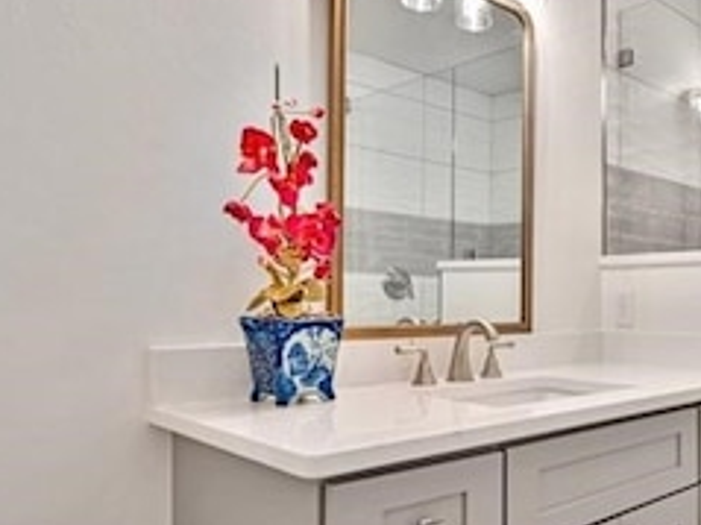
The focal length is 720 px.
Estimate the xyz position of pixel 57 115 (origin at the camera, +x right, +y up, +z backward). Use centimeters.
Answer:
(-43, 23, -138)

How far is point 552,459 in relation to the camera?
3.90 ft

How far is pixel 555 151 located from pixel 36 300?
1.35 meters

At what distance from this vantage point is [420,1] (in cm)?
178

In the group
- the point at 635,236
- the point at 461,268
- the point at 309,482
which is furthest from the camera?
the point at 635,236

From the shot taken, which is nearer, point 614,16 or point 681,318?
point 681,318

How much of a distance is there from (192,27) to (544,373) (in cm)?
114

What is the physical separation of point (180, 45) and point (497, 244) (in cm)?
87

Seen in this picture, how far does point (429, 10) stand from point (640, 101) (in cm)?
88

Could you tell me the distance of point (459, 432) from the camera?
104 centimetres

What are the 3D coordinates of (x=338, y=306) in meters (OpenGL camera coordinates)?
(0.00, -0.10, -1.63)

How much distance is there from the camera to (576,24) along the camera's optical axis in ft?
7.06

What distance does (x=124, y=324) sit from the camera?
141 centimetres

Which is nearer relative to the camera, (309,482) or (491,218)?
(309,482)

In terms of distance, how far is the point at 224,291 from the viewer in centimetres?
150

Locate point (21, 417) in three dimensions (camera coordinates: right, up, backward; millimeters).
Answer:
(-471, -247, -1322)

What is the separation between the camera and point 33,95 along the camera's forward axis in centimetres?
136

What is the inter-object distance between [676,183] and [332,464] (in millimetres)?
1801

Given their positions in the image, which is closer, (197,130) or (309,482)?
(309,482)

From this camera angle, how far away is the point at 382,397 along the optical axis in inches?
59.8

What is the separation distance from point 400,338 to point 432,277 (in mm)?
177

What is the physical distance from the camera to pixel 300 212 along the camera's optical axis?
5.03 ft

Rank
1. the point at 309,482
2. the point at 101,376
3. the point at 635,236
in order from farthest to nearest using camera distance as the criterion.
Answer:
the point at 635,236, the point at 101,376, the point at 309,482
